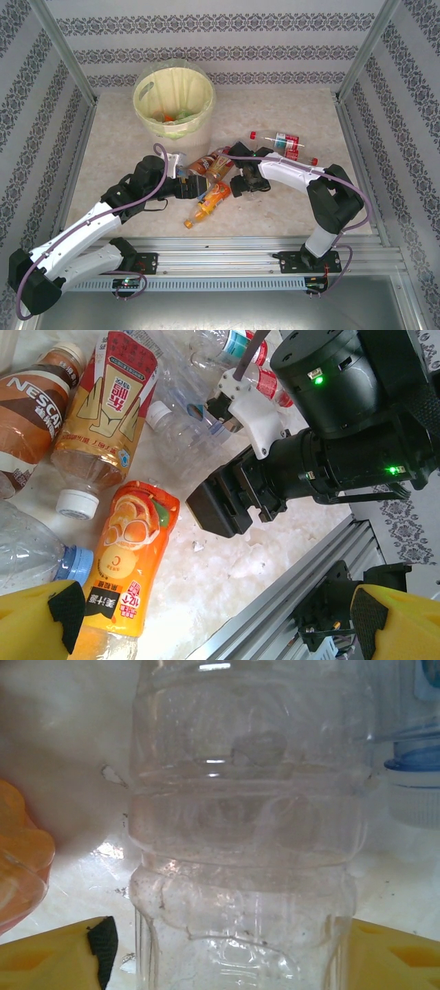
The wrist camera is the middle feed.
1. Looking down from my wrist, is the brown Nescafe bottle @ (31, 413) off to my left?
Yes.
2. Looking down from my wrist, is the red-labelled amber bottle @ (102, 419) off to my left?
Yes.
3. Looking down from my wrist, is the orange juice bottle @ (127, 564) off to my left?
Yes.
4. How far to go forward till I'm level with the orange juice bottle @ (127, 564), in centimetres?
Around 9.9 cm.
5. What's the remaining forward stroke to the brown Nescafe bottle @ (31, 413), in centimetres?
Around 13.5 cm.
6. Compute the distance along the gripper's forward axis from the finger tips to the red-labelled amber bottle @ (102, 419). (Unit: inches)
Around 6.4 in.
